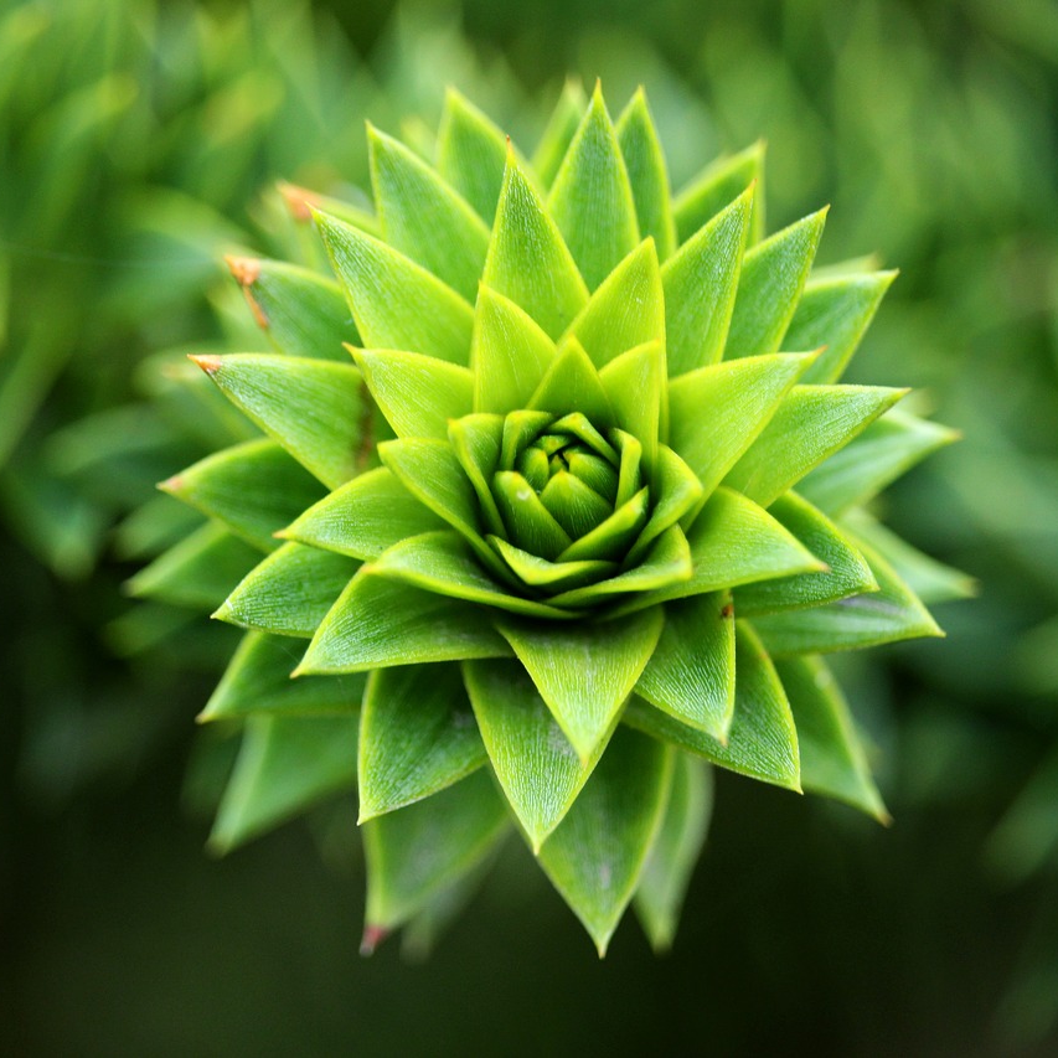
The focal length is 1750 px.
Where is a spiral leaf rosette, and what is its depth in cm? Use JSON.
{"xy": [548, 515], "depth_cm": 16.1}
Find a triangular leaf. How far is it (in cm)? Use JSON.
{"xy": [610, 832], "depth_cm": 17.0}
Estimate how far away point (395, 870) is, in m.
0.177
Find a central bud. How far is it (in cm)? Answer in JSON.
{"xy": [555, 499], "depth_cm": 16.2}
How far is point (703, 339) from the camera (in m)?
0.165
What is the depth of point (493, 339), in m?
0.161
